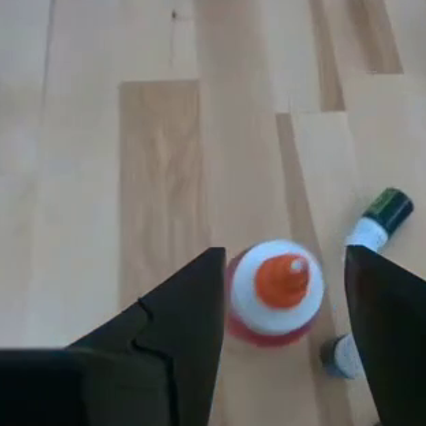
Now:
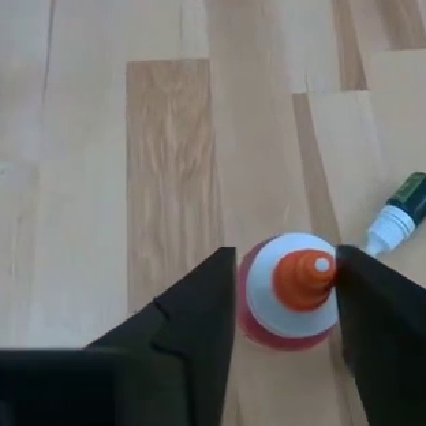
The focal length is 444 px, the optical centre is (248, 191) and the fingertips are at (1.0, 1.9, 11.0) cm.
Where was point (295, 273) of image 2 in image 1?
[275, 275]
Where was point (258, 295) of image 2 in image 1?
[242, 295]
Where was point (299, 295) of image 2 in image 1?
[279, 295]
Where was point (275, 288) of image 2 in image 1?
[257, 289]
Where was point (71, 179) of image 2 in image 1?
[67, 191]
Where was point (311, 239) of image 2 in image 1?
[292, 246]
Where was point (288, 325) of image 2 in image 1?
[268, 323]
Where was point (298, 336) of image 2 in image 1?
[277, 333]
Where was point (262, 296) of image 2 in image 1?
[245, 297]
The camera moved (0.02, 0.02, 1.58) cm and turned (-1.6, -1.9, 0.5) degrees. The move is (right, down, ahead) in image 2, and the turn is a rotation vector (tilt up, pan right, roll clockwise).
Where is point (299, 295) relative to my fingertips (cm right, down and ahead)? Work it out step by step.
In image 1: (279, 295)
Lens distortion: small
With the camera's turn undone = (279, 295) rotated by (1.6, 1.9, -0.5) degrees = (294, 282)
Parallax in y = 282 - 295 = -13 px
Pixels from centre = 282 - 191 = 91 px
Depth = (focal length × move down - pixels from centre × move ahead) / parallax = (444 × 0.02 - 91 × 1.58) / (-13) = (8.88 - 143.78) / (-13) = -134.9 / (-13) = 10.4 cm
Right of the camera = (x - centre x) × depth / focal length = (299 - 248) × 10.4 / 444 = 1.2 cm
Down from the camera = (y - centre y) × depth / focal length = (295 - 191) × 10.4 / 444 = 2.4 cm
Offset = (right, down, depth) - fingertips = (1.2, 2.4, 10.4) - (1.0, 1.9, 11.0) = (0.2, 0.5, -0.6) cm
Is that point where the fingertips would close? yes
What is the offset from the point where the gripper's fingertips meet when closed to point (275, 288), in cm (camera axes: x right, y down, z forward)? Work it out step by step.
In image 1: (257, 289)
Lens distortion: small
With the camera's turn undone = (257, 289) rotated by (1.6, 1.9, -0.5) degrees = (272, 276)
Parallax in y = 276 - 288 = -12 px
Pixels from centre = 276 - 191 = 85 px
Depth = (focal length × move down - pixels from centre × move ahead) / parallax = (444 × 0.02 - 85 × 1.58) / (-12) = (8.88 - 134.3) / (-12) = -125.42 / (-12) = 10.5 cm
Right of the camera = (x - centre x) × depth / focal length = (275 - 248) × 10.5 / 444 = 0.6 cm
Down from the camera = (y - centre y) × depth / focal length = (288 - 191) × 10.5 / 444 = 2.3 cm
Offset = (right, down, depth) - fingertips = (0.6, 2.3, 10.5) - (1.0, 1.9, 11.0) = (-0.4, 0.4, -0.5) cm
Is that point where the fingertips would close? yes
